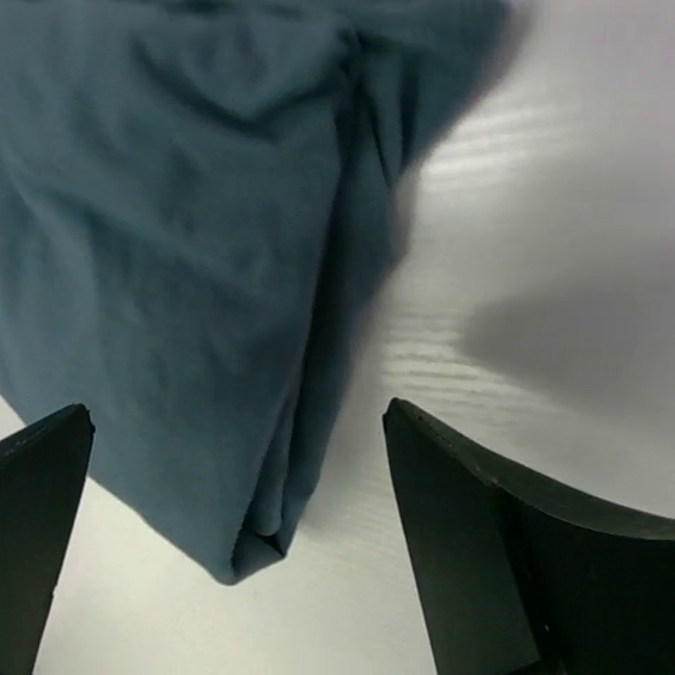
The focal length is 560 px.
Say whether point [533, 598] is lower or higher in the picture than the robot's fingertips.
Point [533, 598] is lower in the picture.
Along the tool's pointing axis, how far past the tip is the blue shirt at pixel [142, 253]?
Approximately 6.2 cm.
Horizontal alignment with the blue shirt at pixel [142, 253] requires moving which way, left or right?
Left, judging by the image.
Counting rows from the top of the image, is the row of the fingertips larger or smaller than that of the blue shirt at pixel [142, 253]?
The row number is larger for the fingertips.
